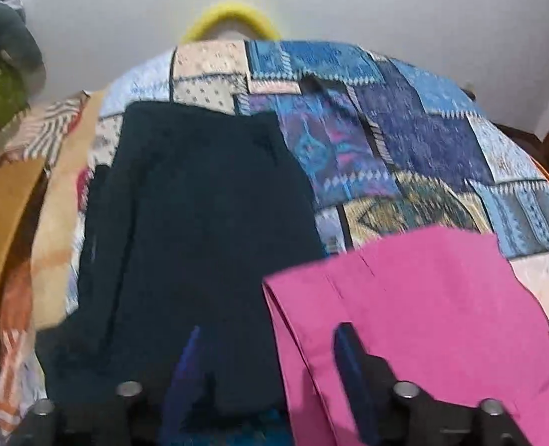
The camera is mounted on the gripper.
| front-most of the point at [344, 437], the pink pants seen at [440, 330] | The point at [344, 437]. |
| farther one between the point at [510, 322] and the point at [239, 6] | The point at [239, 6]. |
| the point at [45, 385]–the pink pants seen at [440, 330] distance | 32 centimetres. |
